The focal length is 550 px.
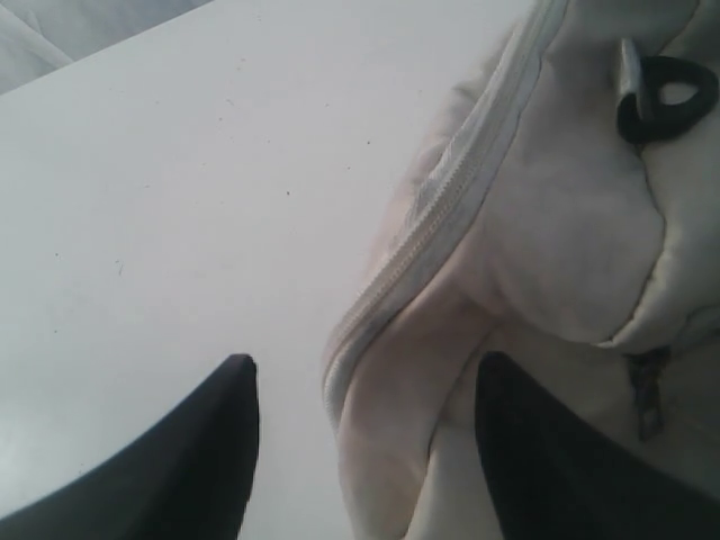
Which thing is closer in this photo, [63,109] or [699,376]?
[699,376]

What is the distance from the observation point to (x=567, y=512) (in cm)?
7.3

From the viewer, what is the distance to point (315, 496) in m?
0.290

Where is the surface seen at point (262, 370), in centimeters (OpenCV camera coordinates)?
(-5.8, 7.7, 33.9)

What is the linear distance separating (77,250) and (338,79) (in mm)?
258

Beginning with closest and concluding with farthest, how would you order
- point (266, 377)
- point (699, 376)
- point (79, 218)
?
point (699, 376), point (266, 377), point (79, 218)

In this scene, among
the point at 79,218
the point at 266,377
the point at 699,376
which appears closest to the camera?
the point at 699,376

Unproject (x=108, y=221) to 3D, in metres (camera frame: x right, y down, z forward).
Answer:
(-0.210, -0.020, 0.468)

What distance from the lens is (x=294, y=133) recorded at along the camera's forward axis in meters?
0.433

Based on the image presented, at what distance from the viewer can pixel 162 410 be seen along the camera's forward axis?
13.93 inches

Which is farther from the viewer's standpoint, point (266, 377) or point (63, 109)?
point (63, 109)

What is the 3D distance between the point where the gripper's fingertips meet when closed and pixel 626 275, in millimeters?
98

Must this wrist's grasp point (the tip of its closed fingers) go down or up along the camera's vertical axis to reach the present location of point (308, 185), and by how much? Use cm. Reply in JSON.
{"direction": "up", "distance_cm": 7.5}

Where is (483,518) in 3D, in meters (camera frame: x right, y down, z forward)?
(0.039, 0.085, 0.175)

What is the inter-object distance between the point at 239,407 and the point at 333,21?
442mm

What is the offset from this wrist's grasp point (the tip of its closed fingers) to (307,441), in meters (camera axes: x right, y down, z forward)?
(-0.030, 0.076, 0.186)

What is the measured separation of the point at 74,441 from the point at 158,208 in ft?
0.594

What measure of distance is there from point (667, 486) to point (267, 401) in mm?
282

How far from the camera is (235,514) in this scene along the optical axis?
0.335ft

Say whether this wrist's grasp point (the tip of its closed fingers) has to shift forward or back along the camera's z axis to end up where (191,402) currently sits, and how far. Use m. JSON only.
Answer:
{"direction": "back", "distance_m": 0.027}

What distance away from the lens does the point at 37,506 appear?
6.5 centimetres

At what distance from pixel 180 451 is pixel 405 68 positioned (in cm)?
38.2

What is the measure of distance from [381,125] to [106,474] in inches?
13.76

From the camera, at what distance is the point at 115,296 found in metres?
0.421

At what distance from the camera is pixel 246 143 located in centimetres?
44.9

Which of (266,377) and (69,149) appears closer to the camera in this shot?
(266,377)

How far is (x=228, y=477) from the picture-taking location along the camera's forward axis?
0.097m
